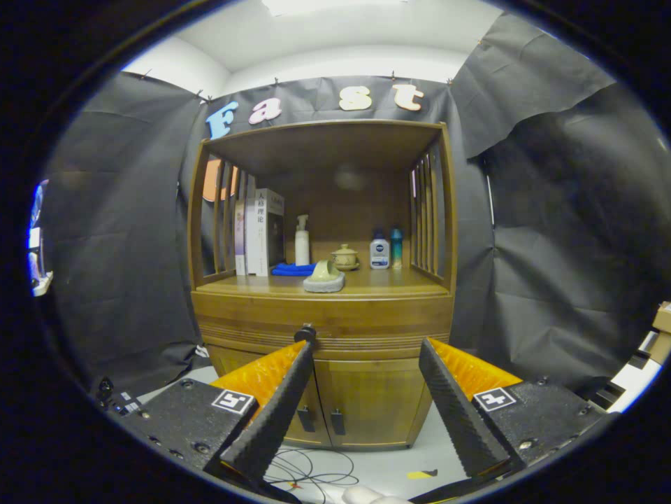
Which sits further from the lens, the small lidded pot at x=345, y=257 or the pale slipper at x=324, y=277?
small lidded pot
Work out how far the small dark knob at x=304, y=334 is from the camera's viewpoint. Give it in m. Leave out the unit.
0.360
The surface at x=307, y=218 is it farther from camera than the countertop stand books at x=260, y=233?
Yes.
